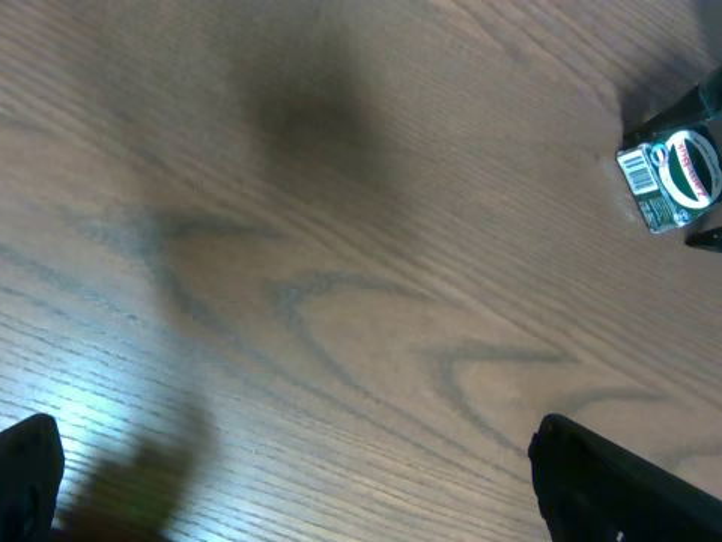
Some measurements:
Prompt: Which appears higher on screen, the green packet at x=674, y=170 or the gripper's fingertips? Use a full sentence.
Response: The green packet at x=674, y=170 is higher in the photo.

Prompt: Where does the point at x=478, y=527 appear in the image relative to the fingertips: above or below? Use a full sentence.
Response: The point at x=478, y=527 appears below the fingertips in the image.

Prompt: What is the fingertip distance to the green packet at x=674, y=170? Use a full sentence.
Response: From the end effector fingertips to the green packet at x=674, y=170 it is 0.369 m.

